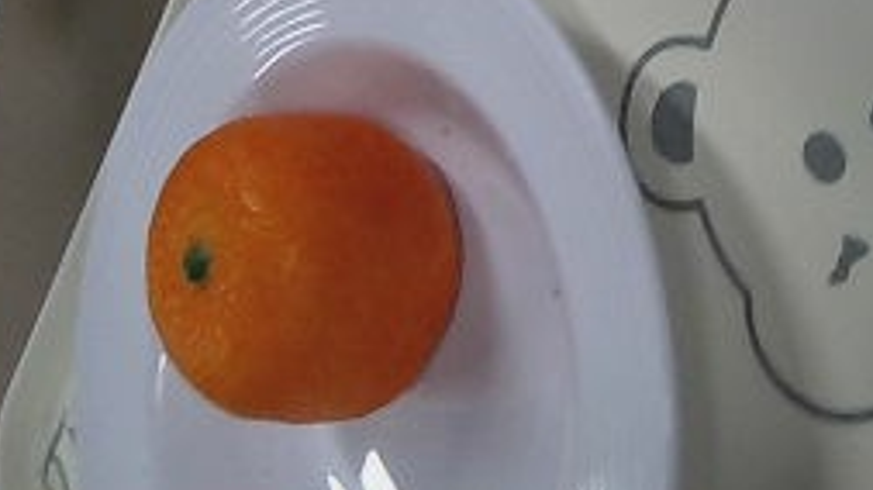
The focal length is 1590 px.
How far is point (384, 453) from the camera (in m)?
0.391
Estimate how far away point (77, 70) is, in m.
0.521
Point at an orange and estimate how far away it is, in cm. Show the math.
Pixel: (305, 250)
Endpoints: (146, 269), (460, 269)
Size in pixels = 460 - 146 = 314 px
Actual size ≈ 7.0 cm
Depth = focal length × actual size / size in pixels = 1590 × 7.0 / 314 = 35.4 cm
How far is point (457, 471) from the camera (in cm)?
36.9
